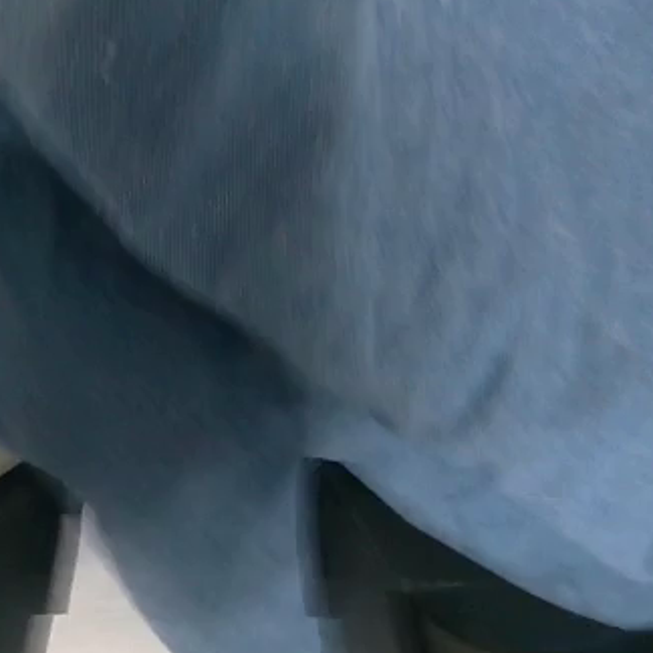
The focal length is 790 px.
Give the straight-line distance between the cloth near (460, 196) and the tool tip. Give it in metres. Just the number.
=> 0.069
